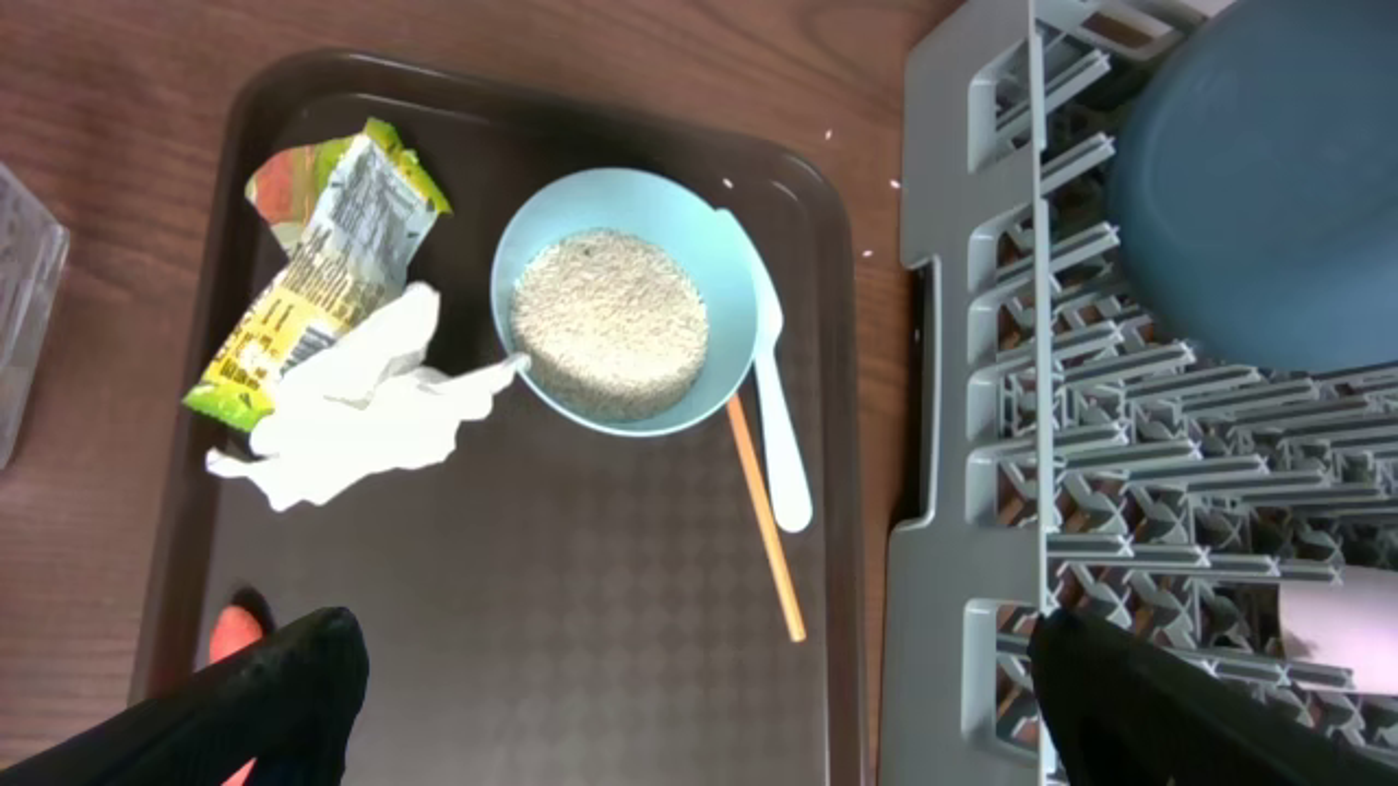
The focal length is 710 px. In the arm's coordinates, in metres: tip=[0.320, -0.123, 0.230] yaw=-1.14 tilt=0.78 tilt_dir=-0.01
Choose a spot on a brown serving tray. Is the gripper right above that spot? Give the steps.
Brown serving tray: pixel (547, 566)
Spot straight below the gripper: (490, 584)
Offset right in the picture ~ 0.023 m
Offset up in the picture ~ 0.008 m
Picture right, in the arm's axes = (cos(yaw), sin(yaw)) = (cos(-1.14), sin(-1.14)) = (0.418, -0.909)
Picture up, in the arm's axes = (-sin(yaw), cos(yaw)) = (0.909, 0.418)
Move = offset right * picture right + offset up * picture up = 0.023 * (0.418, -0.909) + 0.008 * (0.909, 0.418) = (0.017, -0.018) m
Goal = tip + move = (0.320, -0.123) + (0.017, -0.018) = (0.337, -0.141) m
Length of the move = sqrt(0.017**2 + (-0.018)**2) = 0.025 m
Lined up (within 0.02 m)? 0.025 >= 0.02, so no
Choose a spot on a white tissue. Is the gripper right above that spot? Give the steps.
White tissue: pixel (365, 418)
Spot straight below the gripper: (490, 584)
Offset right in the picture ~ -0.055 m
Offset up in the picture ~ 0.063 m
Picture right, in the arm's axes = (cos(yaw), sin(yaw)) = (cos(-1.14), sin(-1.14)) = (0.418, -0.909)
Picture up, in the arm's axes = (-sin(yaw), cos(yaw)) = (0.909, 0.418)
Move = offset right * picture right + offset up * picture up = -0.055 * (0.418, -0.909) + 0.063 * (0.909, 0.418) = (0.034, 0.076) m
Goal = tip + move = (0.320, -0.123) + (0.034, 0.076) = (0.354, -0.047) m
Length of the move = sqrt(0.034**2 + 0.076**2) = 0.083 m
Lined up (within 0.02 m)? 0.083 >= 0.02, so no
